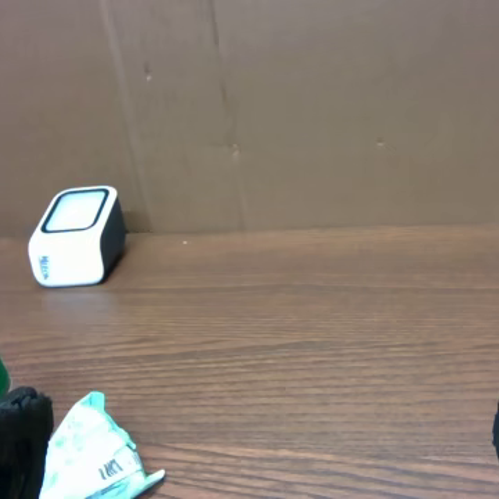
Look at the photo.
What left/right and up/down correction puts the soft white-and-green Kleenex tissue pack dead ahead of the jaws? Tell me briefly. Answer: You'd go 11.8 cm left and 16.4 cm down.
